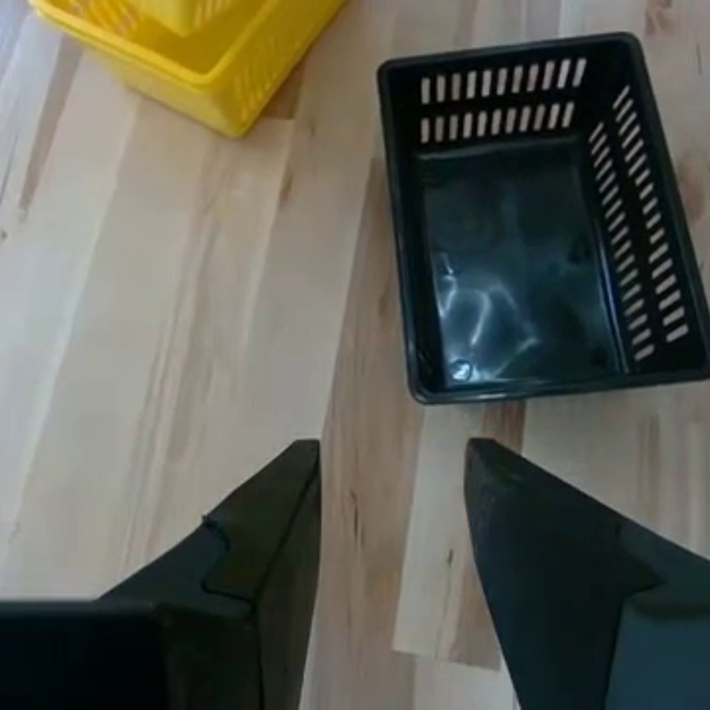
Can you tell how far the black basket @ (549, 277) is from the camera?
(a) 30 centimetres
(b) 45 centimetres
(a)
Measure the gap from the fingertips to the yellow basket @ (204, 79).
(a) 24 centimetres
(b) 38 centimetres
(a)
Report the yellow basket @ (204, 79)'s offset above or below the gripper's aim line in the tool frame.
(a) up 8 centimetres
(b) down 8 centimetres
(a)
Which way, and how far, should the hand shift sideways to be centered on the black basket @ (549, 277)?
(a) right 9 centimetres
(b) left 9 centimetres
(a)
